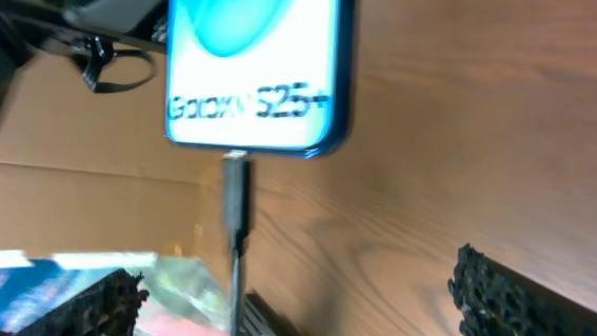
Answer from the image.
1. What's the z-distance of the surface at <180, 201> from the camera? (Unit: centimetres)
91.5 cm
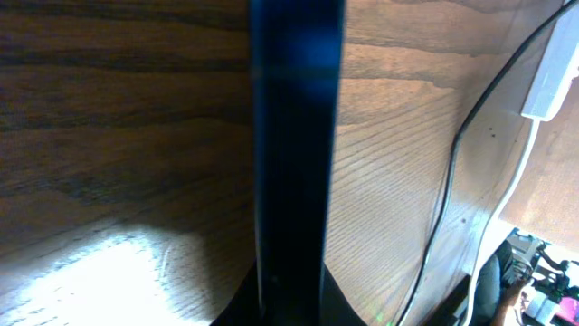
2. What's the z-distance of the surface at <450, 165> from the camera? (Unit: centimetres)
24.6 cm
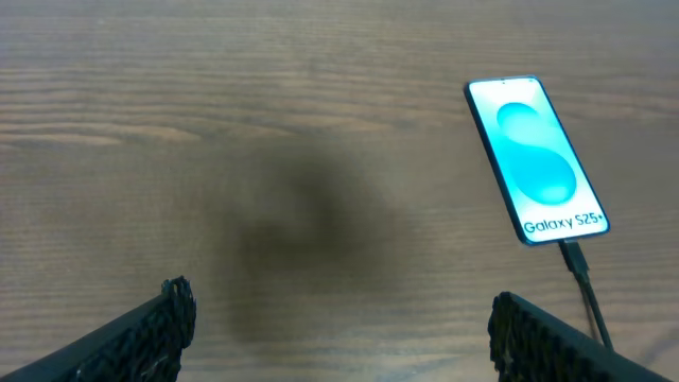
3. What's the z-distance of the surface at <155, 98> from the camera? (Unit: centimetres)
29.2 cm
